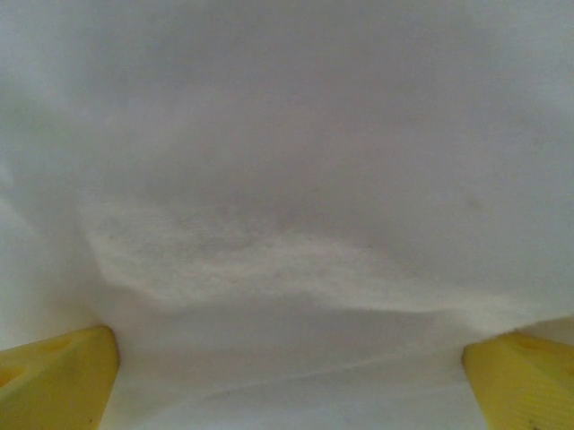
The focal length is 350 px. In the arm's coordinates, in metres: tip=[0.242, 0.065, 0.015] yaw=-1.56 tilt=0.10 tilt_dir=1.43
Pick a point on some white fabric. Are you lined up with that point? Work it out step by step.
White fabric: pixel (301, 197)
Spot straight below the gripper: (292, 343)
Error right in the picture ≈ 0.001 m
Error up in the picture ≈ 0.041 m
Picture right, in the arm's axes = (cos(yaw), sin(yaw)) = (cos(-1.56), sin(-1.56)) = (0.011, -1.000)
Picture up, in the arm's axes = (-sin(yaw), cos(yaw)) = (1.000, 0.011)
Move = error right × picture right + error up × picture up = 0.001 × (0.011, -1.000) + 0.041 × (1.000, 0.011) = (0.041, -0.001) m
Goal = tip + move = (0.242, 0.065) + (0.041, -0.001) = (0.283, 0.064) m
Length of the move = √(0.041² + (-0.001)²) = 0.041 m
Lined up (within 0.02 m)? 0.041 ≥ 0.02, so no
